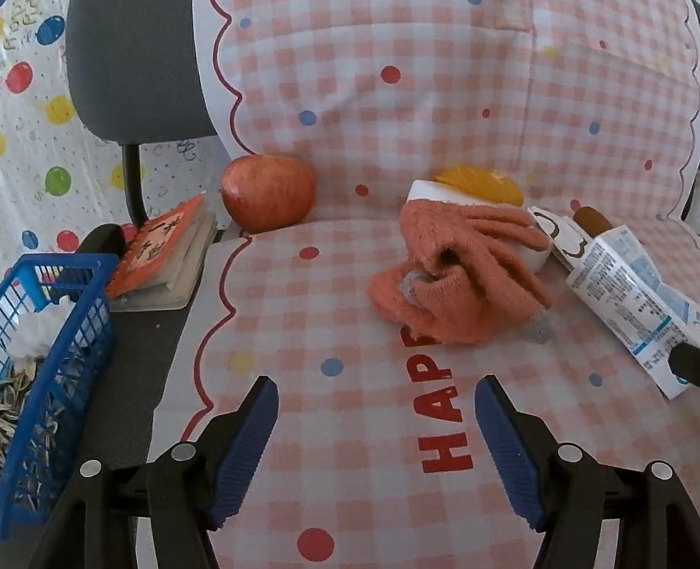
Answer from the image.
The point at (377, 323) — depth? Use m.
0.200 meters.
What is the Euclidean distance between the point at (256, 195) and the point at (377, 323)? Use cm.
14.5 centimeters.
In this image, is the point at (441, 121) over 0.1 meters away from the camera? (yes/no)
Yes.
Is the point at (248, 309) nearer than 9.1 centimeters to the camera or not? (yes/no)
No.
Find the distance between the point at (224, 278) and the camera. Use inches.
9.5 inches.
